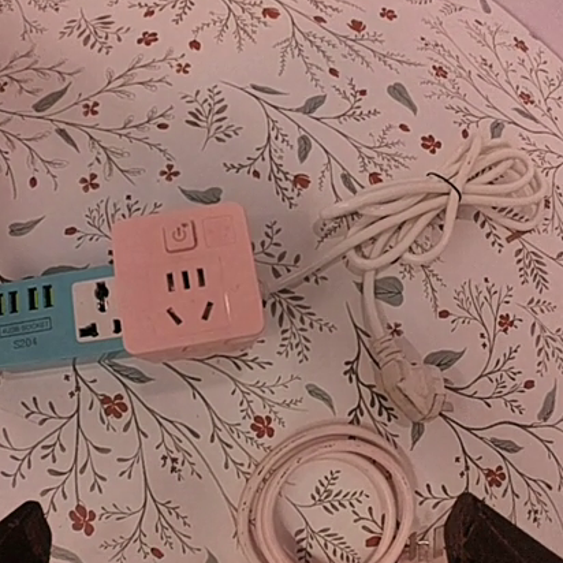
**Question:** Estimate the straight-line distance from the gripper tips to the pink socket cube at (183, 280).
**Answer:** 115 mm

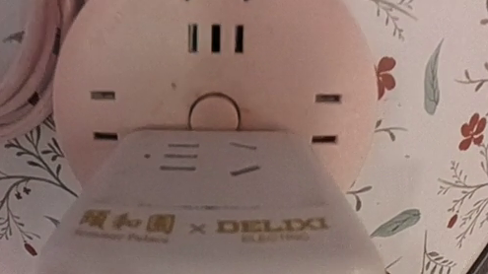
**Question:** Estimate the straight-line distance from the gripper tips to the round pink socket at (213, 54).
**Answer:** 64 mm

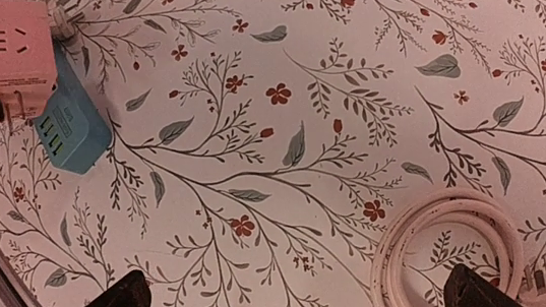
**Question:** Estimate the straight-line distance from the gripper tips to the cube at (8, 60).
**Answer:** 190 mm

